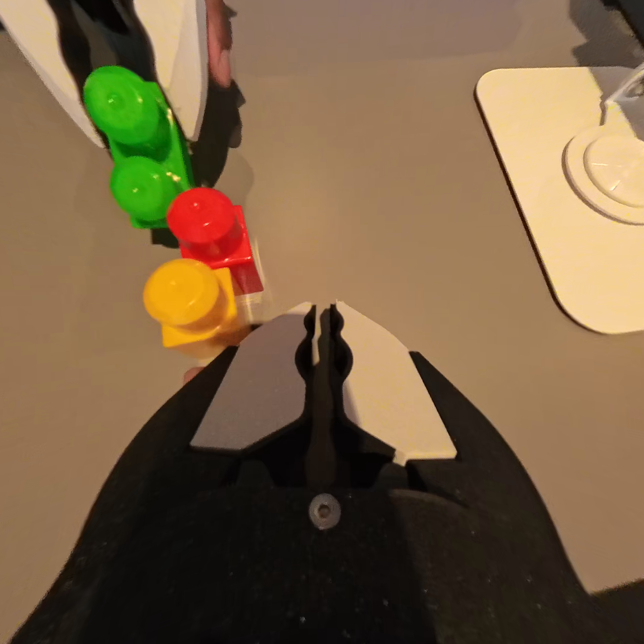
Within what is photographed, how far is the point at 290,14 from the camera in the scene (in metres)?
0.230

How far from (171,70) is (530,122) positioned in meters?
0.250

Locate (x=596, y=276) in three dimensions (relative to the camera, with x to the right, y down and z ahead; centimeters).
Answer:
(17.9, -3.0, 17.6)

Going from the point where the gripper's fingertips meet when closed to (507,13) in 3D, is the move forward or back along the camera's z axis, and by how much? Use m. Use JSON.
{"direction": "forward", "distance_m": 0.107}

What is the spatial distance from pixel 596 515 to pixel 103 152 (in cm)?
35.9

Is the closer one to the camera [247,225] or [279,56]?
[247,225]

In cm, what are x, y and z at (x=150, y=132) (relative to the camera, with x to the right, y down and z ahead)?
(-7.4, -8.2, 11.7)

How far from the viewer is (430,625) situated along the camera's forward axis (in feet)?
0.126

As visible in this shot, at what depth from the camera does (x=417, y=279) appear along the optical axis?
0.561ft

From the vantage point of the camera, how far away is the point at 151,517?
5.2 cm

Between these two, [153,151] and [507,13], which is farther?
[507,13]

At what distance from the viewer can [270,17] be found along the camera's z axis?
0.227 m

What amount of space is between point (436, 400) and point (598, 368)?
158 millimetres

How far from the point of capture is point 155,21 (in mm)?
111

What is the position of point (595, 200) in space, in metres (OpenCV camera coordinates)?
(0.190, -0.084, 0.187)

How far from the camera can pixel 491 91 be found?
8.54 inches

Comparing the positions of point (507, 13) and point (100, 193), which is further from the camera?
point (507, 13)

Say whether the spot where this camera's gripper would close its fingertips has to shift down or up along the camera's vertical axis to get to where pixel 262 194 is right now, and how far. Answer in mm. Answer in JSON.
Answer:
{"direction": "up", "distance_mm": 77}

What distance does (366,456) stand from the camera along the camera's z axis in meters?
0.070

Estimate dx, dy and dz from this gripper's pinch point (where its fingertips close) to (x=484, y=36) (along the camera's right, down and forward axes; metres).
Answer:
(0.144, -0.247, 0.096)

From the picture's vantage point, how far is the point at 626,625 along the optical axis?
5.00 inches

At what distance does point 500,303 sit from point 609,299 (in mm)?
70

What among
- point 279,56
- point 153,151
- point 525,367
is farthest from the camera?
point 279,56

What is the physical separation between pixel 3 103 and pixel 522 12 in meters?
0.435

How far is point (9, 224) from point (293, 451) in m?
0.219

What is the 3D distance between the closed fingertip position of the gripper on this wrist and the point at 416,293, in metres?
0.063

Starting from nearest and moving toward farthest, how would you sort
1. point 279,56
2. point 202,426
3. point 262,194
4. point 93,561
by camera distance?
point 93,561
point 202,426
point 262,194
point 279,56
